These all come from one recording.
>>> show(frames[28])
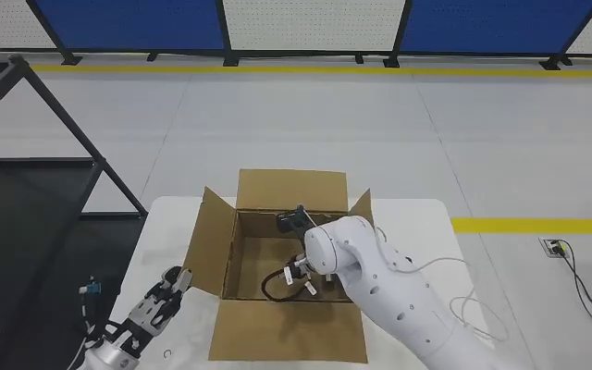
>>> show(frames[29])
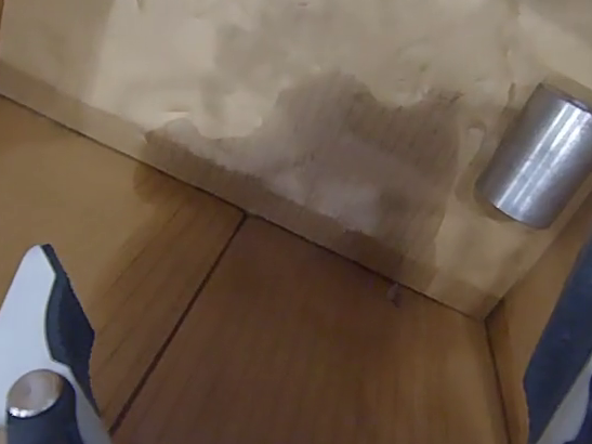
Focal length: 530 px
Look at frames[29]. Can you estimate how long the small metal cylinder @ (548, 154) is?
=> It comes to about 2.5 in.
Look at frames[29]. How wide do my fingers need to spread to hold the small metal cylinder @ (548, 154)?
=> About 1.6 in, judging by the image.
